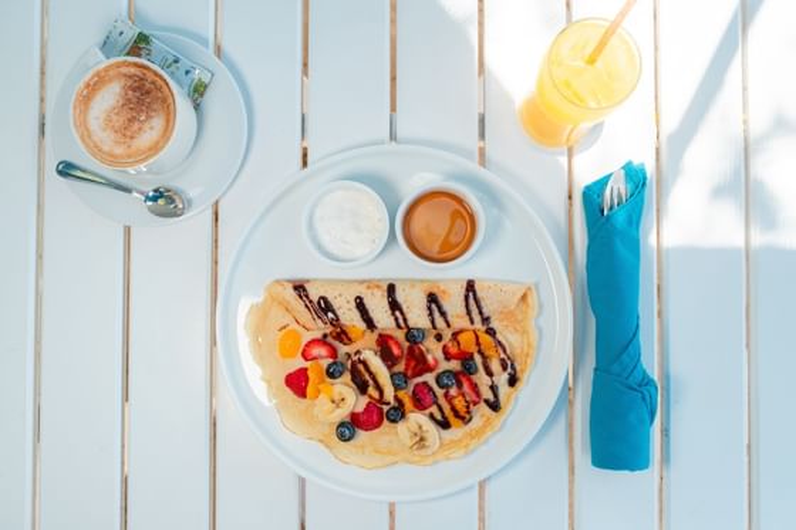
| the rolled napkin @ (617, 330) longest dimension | 9.4 inches |
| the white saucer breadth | 6.4 inches |
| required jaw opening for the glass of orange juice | 2.6 inches |
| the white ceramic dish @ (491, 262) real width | 11.2 inches |
